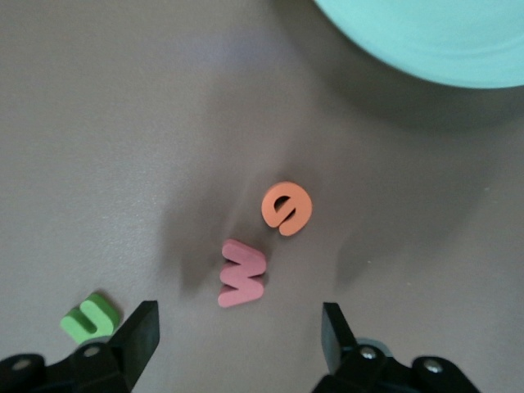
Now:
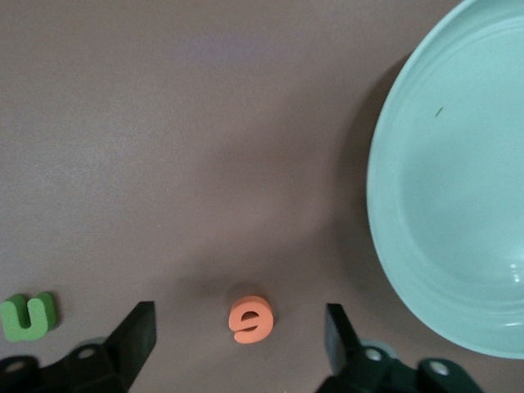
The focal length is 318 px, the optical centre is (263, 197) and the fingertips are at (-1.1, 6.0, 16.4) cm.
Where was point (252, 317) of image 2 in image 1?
[284, 202]
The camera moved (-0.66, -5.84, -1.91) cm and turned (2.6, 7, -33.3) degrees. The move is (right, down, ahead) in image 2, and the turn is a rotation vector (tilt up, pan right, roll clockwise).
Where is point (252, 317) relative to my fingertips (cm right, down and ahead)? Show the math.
Same point in image 1: (284, 202)
Lens distortion: small
Without the rotation = (284, 202) rotated by (-2.6, -7, 33.3) degrees = (237, 215)
Parallax in y = 215 - 317 = -102 px
Pixels from centre = 215 - 197 = 18 px
Depth = (focal length * move down - pixels from centre * move ahead) / parallax = (318 * (-5.84) - 18 * (-1.91)) / (-102) = (-1857.12 - (-34.38)) / (-102) = -1822.74 / (-102) = 17.9 cm
Right of the camera = (x - centre x) * depth / focal length = (252 - 263) * 17.9 / 318 = -0.6 cm
Down from the camera = (y - centre y) * depth / focal length = (317 - 197) * 17.9 / 318 = 6.8 cm
From the fingertips = (right, down, depth) - fingertips = (-0.6, 6.8, 17.9) - (-1.1, 6.0, 16.4) = (0.5, 0.8, 1.5) cm
Between the fingers? maybe
